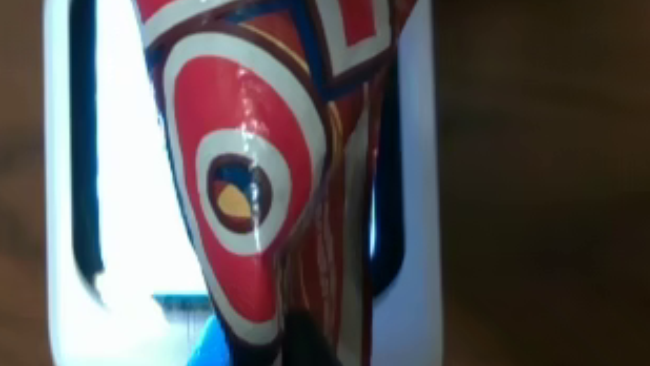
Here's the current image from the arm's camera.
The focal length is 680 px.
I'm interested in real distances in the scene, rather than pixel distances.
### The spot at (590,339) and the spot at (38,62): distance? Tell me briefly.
The distance is about 20.3 cm.

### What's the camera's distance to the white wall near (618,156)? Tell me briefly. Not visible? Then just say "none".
none

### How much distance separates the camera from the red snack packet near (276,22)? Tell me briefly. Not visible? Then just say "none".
Roughly 7.7 cm from the viewpoint.

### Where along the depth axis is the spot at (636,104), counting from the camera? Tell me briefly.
About 23.2 cm.

